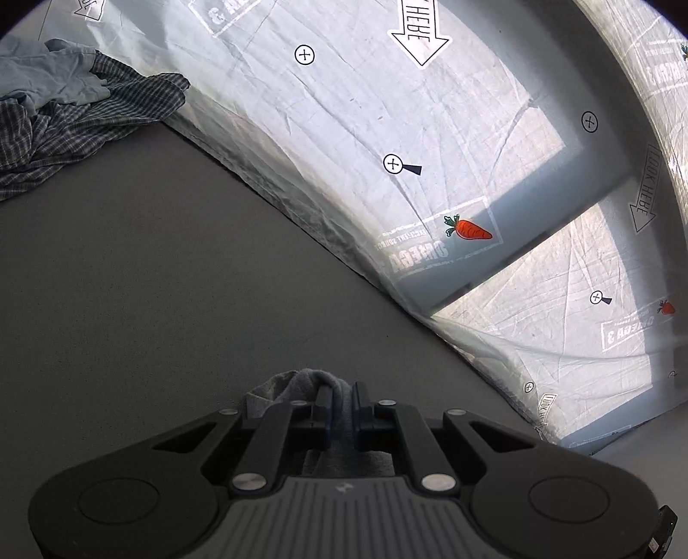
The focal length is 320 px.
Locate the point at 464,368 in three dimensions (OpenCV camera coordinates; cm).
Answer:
(22.3, 10.3, 55.7)

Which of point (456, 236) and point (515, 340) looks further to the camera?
point (515, 340)

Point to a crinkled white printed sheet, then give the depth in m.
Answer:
(344, 108), 0.346 m

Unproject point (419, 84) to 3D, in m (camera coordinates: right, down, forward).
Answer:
(0.090, -0.269, 0.300)

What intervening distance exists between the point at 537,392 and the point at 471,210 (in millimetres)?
510

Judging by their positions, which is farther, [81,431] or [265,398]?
[265,398]

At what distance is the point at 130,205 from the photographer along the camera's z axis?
0.261m

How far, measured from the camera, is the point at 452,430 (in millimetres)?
85

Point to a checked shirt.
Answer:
(86, 129)

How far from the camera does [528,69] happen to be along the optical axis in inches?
9.67

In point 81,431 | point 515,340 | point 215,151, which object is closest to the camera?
point 81,431

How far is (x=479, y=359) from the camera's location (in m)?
0.576

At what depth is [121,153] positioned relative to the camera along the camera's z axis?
0.278m

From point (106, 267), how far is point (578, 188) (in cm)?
54.8

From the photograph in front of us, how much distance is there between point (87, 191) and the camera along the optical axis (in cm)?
22.8

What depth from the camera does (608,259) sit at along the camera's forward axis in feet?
1.234

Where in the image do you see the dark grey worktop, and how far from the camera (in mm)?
(151, 280), 245 mm

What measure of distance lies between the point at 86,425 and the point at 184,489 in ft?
0.574

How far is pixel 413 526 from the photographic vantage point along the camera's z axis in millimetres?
47

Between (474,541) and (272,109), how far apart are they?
1.540ft

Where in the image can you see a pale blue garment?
[52,78]
